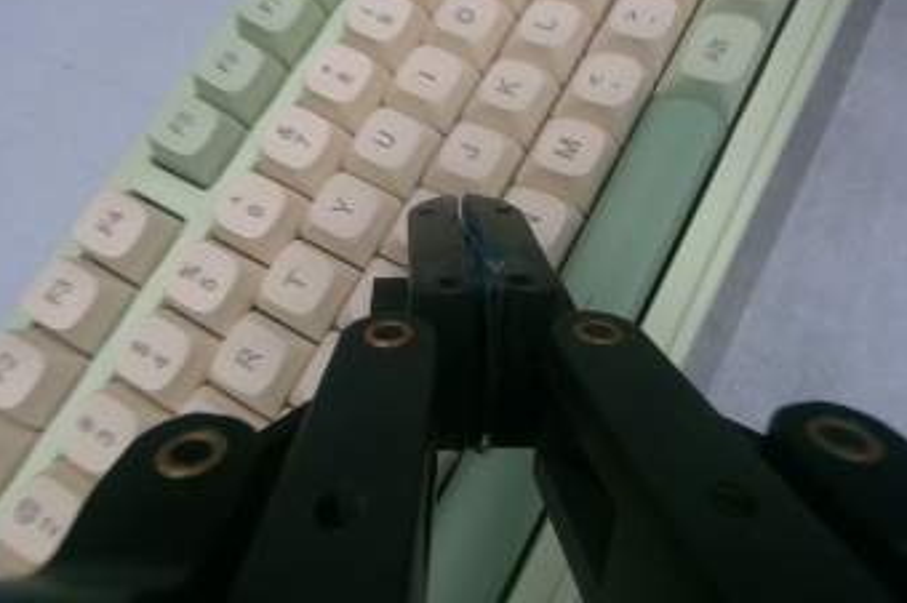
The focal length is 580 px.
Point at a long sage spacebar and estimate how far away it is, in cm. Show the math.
Location: (612, 270)
Edges: (607, 187), (681, 224)
Size in pixels = √((681 - 607)² + (224 - 187)²) = 83 px
Physical size ≈ 1.7 cm
Depth = focal length · physical size / size in pixels = 580 · 1.7 / 83 = 11.9 cm
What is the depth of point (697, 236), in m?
0.12
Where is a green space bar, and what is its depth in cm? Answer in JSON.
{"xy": [489, 505], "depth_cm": 10.5}
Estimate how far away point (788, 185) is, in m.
0.14
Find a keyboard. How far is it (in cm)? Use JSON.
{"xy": [585, 89], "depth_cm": 12.7}
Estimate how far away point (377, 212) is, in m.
0.13
